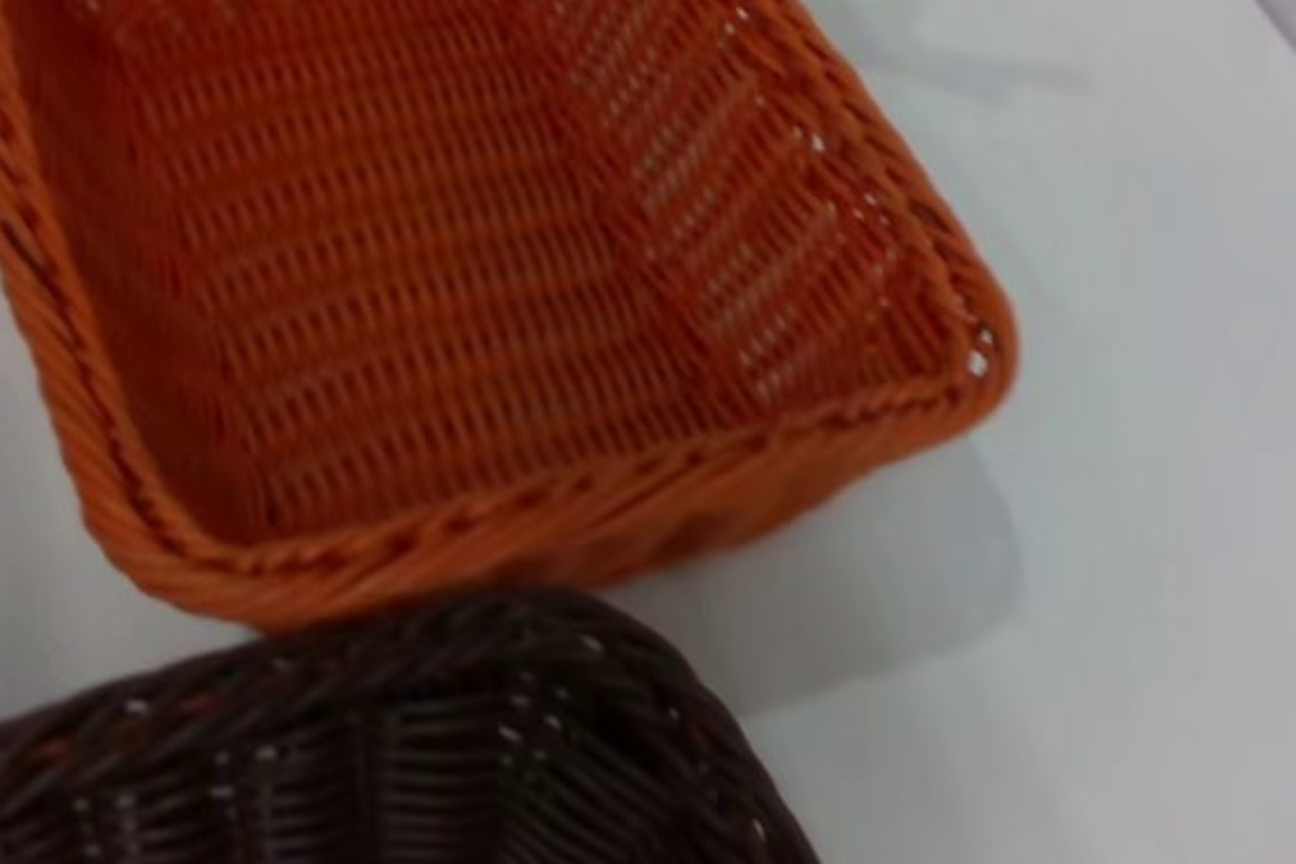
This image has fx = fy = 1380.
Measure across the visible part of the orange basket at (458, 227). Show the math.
Actual span ≈ 20.5 cm
Edges: (0, 262), (894, 135)
Span in the image = sqrt((894 - 0)^2 + (262 - 135)^2) = 903 px
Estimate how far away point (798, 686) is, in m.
0.35
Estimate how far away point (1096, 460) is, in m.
0.40
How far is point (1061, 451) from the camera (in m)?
0.40
